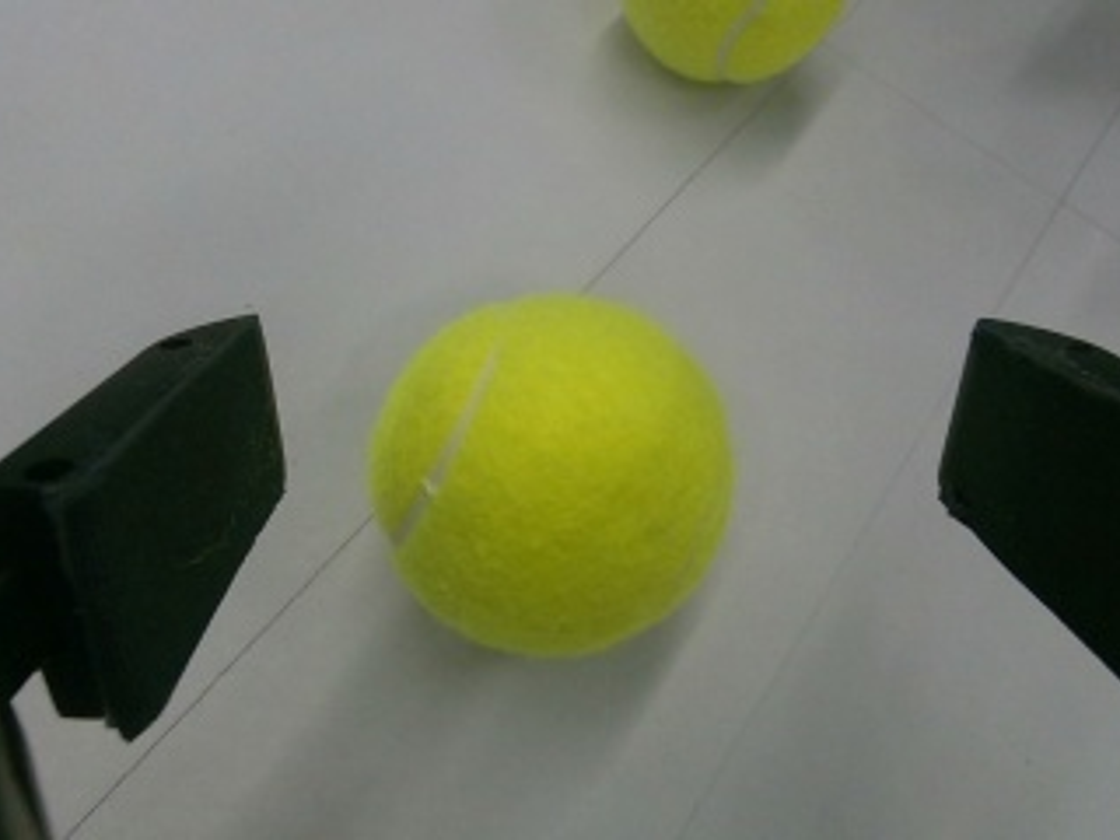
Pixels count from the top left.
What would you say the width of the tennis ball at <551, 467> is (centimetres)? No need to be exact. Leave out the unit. 6
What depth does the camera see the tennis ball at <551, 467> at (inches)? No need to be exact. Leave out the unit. 4
